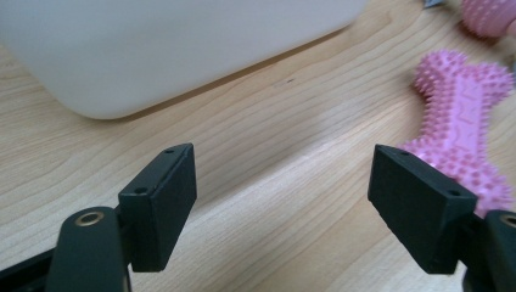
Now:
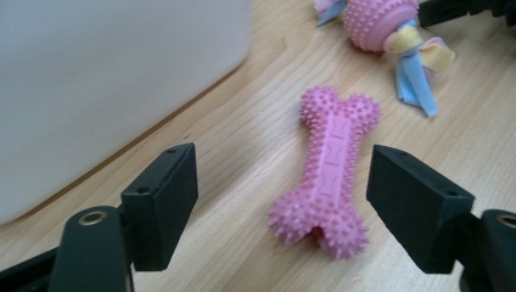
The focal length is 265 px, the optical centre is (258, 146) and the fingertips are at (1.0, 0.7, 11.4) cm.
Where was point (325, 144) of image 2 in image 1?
[455, 101]
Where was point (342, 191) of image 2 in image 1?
[479, 148]
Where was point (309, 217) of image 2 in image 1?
[445, 164]
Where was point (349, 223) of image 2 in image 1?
[494, 178]
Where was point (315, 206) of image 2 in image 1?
[451, 156]
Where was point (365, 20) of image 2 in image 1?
[489, 2]
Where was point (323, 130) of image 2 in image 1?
[451, 89]
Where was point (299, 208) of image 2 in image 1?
[434, 154]
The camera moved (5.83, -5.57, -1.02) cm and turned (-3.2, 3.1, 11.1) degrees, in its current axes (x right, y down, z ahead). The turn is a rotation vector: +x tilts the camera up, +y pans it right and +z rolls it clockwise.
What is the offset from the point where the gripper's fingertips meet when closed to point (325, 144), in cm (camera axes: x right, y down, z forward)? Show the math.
Match in image 1: (455, 101)
Lens distortion: small
Corrected for the turn = (455, 101) rotated by (3.2, -3.1, -11.1) degrees = (423, 53)
Shift in x = 423 - 325 = 98 px
Pixels from centre = 423 - 258 = 165 px
Depth = (focal length × move right - pixels from centre × move ahead) / shift = (265 × 5.83 - 165 × (-1.02)) / 98 = (1544.95 - (-168.3)) / 98 = 1713.25 / 98 = 17.5 cm
Right of the camera = (x - centre x) × depth / focal length = (325 - 258) × 17.5 / 265 = 4.4 cm
Down from the camera = (y - centre y) × depth / focal length = (144 - 146) × 17.5 / 265 = -0.1 cm
Offset = (right, down, depth) - fingertips = (4.4, -0.1, 17.5) - (1.0, 0.7, 11.4) = (3.4, -0.8, 6.1) cm
Between the fingers? no
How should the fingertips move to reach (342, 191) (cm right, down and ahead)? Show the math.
Match in image 1: (479, 148)
Lens distortion: small
Corrected for the turn = (479, 148) rotated by (3.2, -3.1, -11.1) degrees = (452, 94)
Shift in x = 452 - 342 = 110 px
Pixels from centre = 452 - 258 = 194 px
Depth = (focal length × move right - pixels from centre × move ahead) / shift = (265 × 5.83 - 194 × (-1.02)) / 110 = (1544.95 - (-197.88)) / 110 = 1742.83 / 110 = 15.8 cm
Right of the camera = (x - centre x) × depth / focal length = (342 - 258) × 15.8 / 265 = 5.0 cm
Down from the camera = (y - centre y) × depth / focal length = (191 - 146) × 15.8 / 265 = 2.7 cm
Offset = (right, down, depth) - fingertips = (5.0, 2.7, 15.8) - (1.0, 0.7, 11.4) = (4.0, 2.0, 4.4) cm
Between the fingers? no
